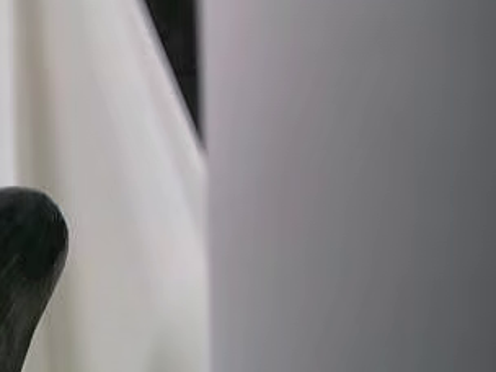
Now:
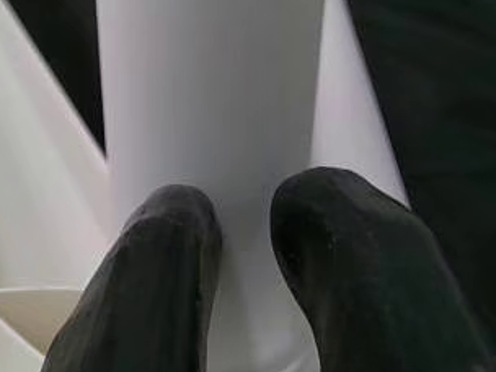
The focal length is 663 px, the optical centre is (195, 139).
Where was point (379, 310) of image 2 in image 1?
on the gripper
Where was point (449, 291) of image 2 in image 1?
on the gripper
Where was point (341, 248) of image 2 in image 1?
on the gripper
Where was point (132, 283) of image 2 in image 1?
on the gripper
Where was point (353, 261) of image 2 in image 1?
on the gripper
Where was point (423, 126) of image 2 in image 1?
out of view
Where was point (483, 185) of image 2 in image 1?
out of view
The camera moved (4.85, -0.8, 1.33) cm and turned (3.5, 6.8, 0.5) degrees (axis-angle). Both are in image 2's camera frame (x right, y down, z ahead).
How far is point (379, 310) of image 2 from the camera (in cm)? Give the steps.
In image 1: it moves with the camera, so can't triangulate
Estimated depth ≈ 6.2 cm
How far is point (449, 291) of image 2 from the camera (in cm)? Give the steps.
In image 1: it moves with the camera, so can't triangulate
Estimated depth ≈ 6.3 cm
